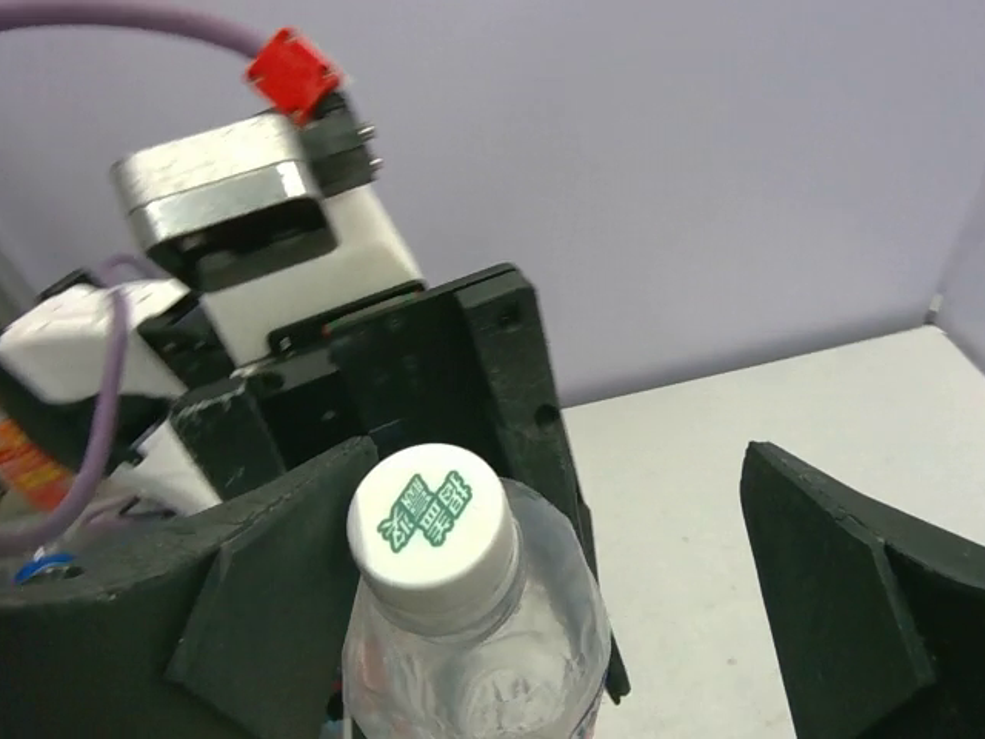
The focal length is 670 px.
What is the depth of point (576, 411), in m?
0.876
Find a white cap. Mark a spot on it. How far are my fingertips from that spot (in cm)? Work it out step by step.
Where the fingertips would meet: pixel (558, 451), depth ≈ 14.9 cm
White cap: pixel (430, 522), depth ≈ 11.7 cm
Forward = object depth - fingertip depth = 11.7 - 14.9 = -3.2 cm
Right of the fingertips ≈ -2.2 cm
Down from the fingertips ≈ 0.9 cm
Total distance = √(forward² + right² + down²) = √((-3.2)² + (-2.2)² + 0.9²) = 4.0 cm
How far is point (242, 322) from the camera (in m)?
0.192
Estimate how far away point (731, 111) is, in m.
0.665
